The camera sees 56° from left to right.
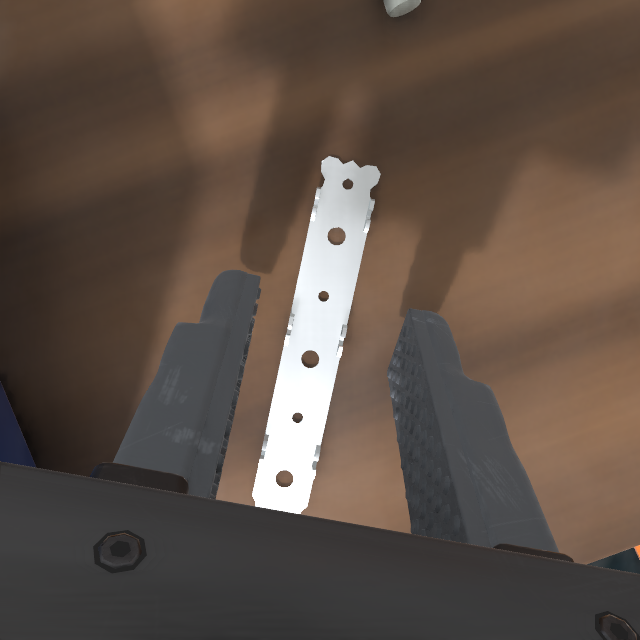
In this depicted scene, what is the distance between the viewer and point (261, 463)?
166 millimetres

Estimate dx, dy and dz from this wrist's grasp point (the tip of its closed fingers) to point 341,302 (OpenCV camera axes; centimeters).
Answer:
(0.4, -0.6, 1.5)

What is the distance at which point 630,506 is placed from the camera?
174mm

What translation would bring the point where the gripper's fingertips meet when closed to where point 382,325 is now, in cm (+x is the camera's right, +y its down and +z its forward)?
(1.6, 0.0, 1.6)

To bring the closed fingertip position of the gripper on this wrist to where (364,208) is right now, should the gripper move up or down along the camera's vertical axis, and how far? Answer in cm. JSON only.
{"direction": "up", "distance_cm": 3.2}

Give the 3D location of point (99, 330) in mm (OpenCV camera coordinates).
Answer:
(-62, 3, 168)

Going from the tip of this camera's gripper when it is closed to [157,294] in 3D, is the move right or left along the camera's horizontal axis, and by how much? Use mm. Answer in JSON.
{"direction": "left", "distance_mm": 47}

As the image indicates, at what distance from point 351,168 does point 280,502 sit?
96 millimetres

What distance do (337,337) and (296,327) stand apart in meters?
0.012

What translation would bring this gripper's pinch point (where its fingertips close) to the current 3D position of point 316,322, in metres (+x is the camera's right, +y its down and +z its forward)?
(-0.003, -0.001, 0.015)

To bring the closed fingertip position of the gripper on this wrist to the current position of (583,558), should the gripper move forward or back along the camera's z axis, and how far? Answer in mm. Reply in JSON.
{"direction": "forward", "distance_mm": 22}

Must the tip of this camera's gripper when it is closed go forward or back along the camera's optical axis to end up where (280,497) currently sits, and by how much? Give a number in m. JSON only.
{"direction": "forward", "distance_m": 0.019}

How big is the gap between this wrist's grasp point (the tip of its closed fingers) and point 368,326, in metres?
0.020

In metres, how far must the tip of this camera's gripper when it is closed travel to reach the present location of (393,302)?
0.026

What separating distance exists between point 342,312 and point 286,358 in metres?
0.020

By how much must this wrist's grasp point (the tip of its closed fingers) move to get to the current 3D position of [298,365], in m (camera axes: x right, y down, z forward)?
(-0.008, 0.011, 0.016)

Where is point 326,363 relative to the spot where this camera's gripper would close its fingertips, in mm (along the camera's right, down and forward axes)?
(0, 11, 16)

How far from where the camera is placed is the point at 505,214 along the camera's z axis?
0.549 feet

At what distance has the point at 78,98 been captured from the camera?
16.3 centimetres

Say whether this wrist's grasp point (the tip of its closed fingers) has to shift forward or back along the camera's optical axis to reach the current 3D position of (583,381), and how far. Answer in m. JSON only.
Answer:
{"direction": "forward", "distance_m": 0.018}
